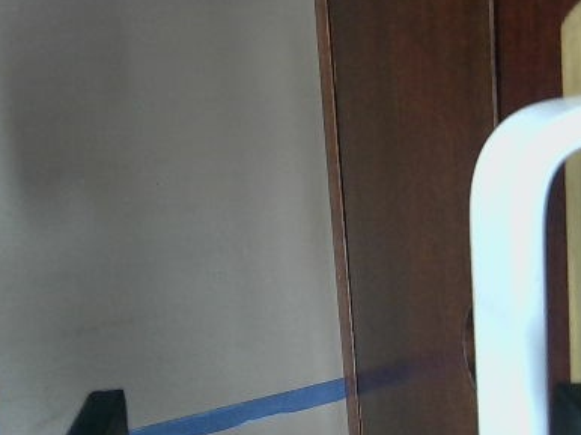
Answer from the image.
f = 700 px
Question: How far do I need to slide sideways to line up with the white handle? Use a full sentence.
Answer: The left-right offset of the white handle with respect to the end effector is 3.2 centimetres to the right.

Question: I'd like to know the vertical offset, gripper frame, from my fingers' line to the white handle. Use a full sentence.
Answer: Relative to where the jaws point in the wrist view, the white handle is 6.1 centimetres up.

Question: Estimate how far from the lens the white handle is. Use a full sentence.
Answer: The camera is separated from the white handle by 12.5 centimetres.

